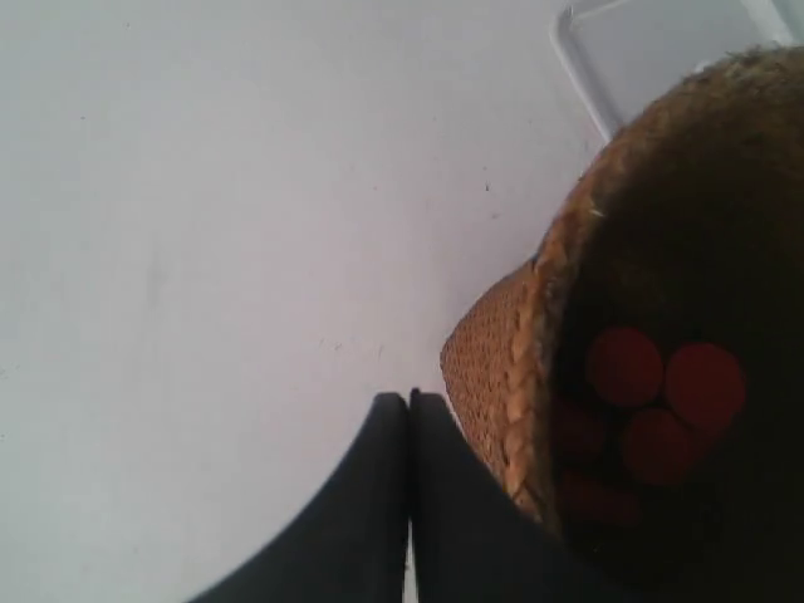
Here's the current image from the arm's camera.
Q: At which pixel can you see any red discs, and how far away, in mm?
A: (x=661, y=447), 369 mm
